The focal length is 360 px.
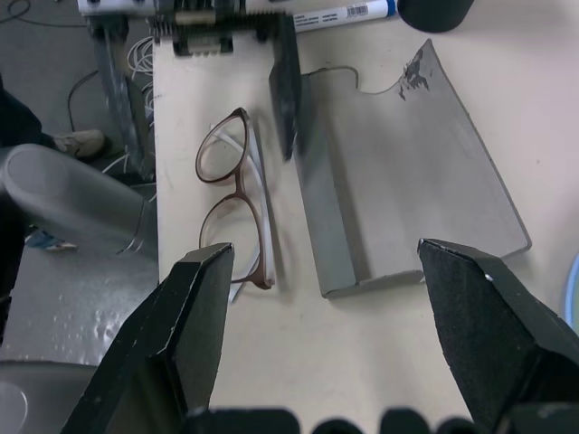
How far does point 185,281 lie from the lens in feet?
0.243

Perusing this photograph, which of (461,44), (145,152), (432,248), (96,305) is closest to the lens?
(432,248)

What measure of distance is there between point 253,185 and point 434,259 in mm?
151

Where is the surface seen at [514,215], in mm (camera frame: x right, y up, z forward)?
(124, 1, 191)

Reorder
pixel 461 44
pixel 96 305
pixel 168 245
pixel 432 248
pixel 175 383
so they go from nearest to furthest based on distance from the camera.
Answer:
pixel 175 383 → pixel 432 248 → pixel 168 245 → pixel 461 44 → pixel 96 305

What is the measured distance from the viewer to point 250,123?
24.3cm

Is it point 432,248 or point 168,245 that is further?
point 168,245

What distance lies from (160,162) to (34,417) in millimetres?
258

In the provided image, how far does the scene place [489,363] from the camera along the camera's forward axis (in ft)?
0.229

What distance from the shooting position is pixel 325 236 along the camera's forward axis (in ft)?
0.678

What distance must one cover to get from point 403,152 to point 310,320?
12.5 cm

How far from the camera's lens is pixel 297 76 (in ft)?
0.641

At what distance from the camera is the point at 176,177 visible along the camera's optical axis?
0.237 metres

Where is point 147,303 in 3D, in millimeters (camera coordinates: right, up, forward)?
(-27, -17, 69)

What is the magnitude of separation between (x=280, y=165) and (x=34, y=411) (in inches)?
12.08

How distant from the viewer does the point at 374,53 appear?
0.278 meters

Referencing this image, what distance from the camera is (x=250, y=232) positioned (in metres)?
0.218

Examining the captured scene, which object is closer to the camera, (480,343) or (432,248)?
(480,343)

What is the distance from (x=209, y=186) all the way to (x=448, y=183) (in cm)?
15.0

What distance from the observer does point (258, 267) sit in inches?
8.20

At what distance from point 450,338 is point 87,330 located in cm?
92.4

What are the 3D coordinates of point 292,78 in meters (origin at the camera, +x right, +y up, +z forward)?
(0.004, 0.075, 0.193)

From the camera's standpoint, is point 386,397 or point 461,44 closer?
point 386,397
